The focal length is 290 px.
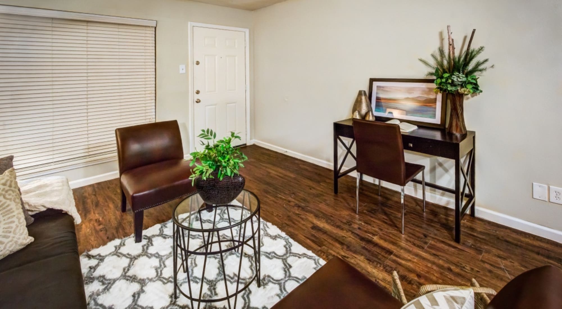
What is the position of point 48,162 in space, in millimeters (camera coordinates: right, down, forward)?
(-2477, 82, 3094)

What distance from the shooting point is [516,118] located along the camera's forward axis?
88.6 inches

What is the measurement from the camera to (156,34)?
3637 millimetres

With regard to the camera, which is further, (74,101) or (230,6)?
(230,6)

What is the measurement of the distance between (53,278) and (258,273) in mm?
985

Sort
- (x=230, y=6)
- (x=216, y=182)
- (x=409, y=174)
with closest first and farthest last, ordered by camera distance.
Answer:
(x=216, y=182) < (x=409, y=174) < (x=230, y=6)

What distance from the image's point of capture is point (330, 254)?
2.05 m

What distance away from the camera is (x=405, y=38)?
9.18 ft

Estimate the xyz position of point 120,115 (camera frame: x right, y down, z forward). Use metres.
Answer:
(-1.93, -0.47, 3.49)

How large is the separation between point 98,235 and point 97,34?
2235 millimetres

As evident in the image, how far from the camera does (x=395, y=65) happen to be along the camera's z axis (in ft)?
9.55

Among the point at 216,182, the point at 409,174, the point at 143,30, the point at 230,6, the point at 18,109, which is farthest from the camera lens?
the point at 230,6

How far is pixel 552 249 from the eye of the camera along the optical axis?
206 centimetres

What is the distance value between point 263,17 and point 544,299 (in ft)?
15.1

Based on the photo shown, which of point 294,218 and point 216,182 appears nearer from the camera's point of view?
point 216,182

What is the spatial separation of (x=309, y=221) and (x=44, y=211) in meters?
1.84

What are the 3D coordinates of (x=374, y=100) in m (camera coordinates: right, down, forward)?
(1.00, -0.57, 3.09)

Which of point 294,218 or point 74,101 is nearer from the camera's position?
point 294,218

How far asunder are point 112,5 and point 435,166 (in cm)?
383

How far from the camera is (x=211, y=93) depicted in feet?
14.4

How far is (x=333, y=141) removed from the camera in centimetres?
312

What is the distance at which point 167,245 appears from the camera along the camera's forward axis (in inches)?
83.7

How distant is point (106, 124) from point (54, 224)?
206cm
